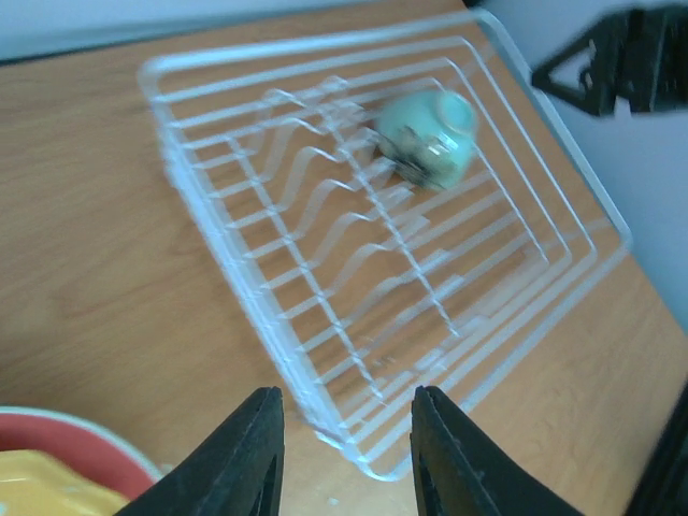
- If the gripper were to line up with the pale teal bowl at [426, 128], would it shift left or right? Tell me briefly.
- Right, no doubt.
- how far forward must the claw go to be level with the pale teal bowl
Tell me briefly.
- 37.1 centimetres ahead.
- up/down in my cam frame to face the pale teal bowl
Answer in a sentence.
- It's up.
